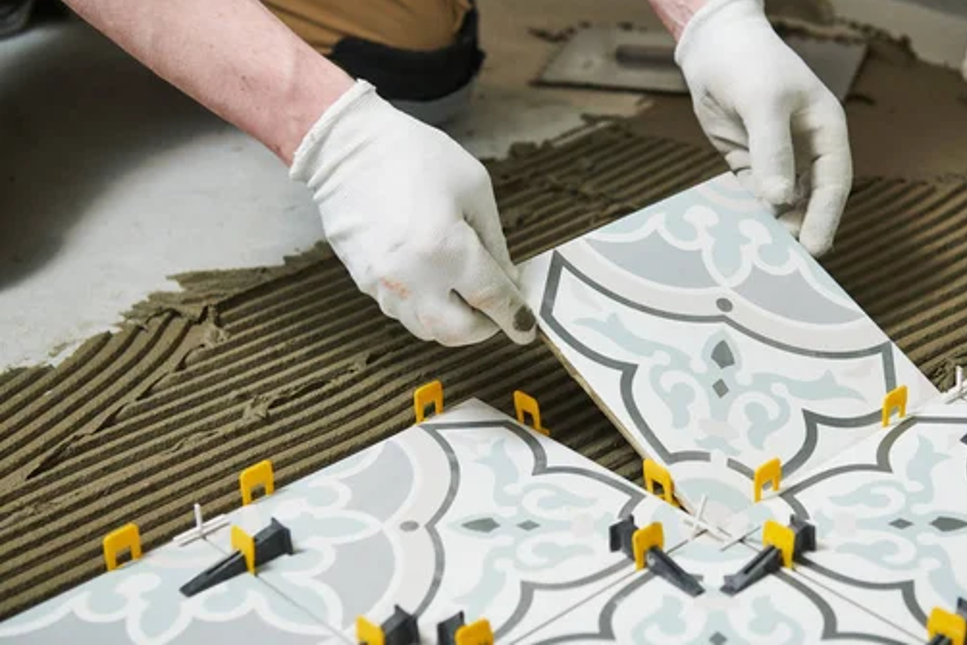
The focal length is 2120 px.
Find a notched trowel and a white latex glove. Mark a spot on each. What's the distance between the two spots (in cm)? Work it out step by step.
Notched trowel: pixel (659, 64), depth ≈ 178.3 cm
White latex glove: pixel (767, 116), depth ≈ 130.8 cm
Difference across the image ≈ 9.0 cm
Depth difference = 178.3 - 130.8 = 47.5 cm
Straight-line distance = sqrt(difference across the image^2 + depth difference^2) = sqrt(9.0^2 + 47.5^2) = 48.3 cm
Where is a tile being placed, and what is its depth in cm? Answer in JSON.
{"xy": [715, 341], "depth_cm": 125.9}
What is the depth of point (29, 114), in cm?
170.0
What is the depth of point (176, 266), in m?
1.479
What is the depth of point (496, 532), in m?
1.150
